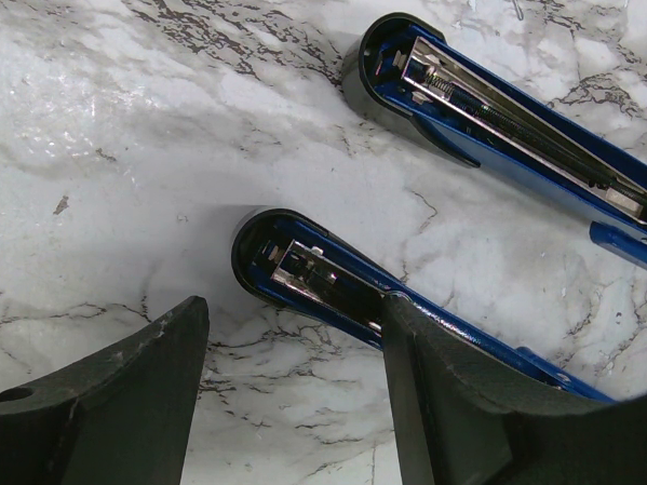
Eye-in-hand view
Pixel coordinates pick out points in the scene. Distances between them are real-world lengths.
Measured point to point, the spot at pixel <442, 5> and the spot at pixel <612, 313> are 6.4 inches apart.
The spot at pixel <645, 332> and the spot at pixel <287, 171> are 8.0 inches apart.
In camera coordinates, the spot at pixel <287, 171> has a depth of 6.2 inches.
